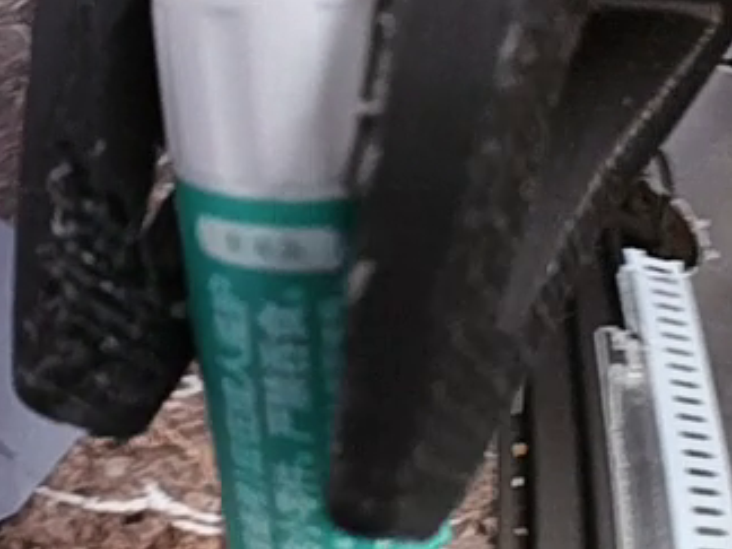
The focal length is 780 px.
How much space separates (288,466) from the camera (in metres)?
0.061

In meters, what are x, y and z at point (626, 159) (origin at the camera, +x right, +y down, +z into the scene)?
(0.023, -0.010, 0.066)

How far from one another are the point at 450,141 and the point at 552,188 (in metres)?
0.024

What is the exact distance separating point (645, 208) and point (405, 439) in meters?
0.480

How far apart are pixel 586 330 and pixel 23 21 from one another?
0.403m

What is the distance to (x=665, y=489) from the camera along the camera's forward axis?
0.338 m

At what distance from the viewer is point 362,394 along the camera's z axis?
4.4 cm

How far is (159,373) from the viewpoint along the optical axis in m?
0.063

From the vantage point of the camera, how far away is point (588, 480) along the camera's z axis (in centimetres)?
33.6

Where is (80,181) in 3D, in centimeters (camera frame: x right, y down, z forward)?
(-2.1, -0.7, 5.4)

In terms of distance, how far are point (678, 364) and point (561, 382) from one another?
77 mm

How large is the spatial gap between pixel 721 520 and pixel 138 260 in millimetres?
352

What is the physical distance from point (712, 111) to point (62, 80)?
660 mm

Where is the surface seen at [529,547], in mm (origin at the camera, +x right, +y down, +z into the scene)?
(69, 115, 308)

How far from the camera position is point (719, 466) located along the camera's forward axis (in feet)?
1.161

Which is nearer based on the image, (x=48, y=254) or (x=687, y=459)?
(x=48, y=254)

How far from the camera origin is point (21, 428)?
280 millimetres

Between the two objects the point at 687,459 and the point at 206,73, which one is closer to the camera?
the point at 206,73

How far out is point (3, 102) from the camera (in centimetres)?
40.5

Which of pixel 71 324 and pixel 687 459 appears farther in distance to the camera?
pixel 687 459

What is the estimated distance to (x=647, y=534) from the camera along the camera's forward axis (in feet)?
1.047
